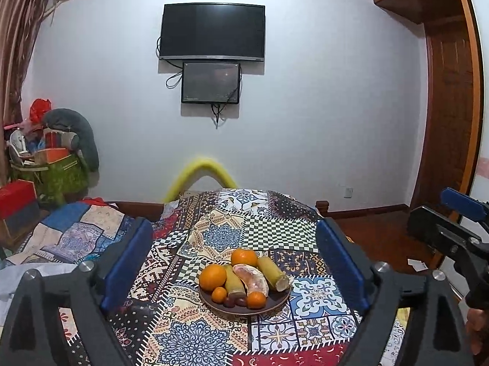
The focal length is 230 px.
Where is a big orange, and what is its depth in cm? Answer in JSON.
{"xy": [212, 277], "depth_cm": 40.9}
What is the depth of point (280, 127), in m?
1.635
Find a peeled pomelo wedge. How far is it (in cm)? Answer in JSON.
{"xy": [251, 283], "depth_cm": 41.9}
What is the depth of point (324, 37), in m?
1.475
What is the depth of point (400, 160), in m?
1.800
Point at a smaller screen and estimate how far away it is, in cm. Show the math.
Pixel: (210, 83)
Edge pixels: (181, 81), (238, 83)
Size in the image = √((238 - 181)² + (83 - 81)²) = 57 px
Actual size ≈ 38.6 cm
Distance from the camera = focal length × actual size / size in the image = 230 × 38.6 / 57 = 155.8 cm
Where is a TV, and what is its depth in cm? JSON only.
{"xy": [212, 31], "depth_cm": 135.6}
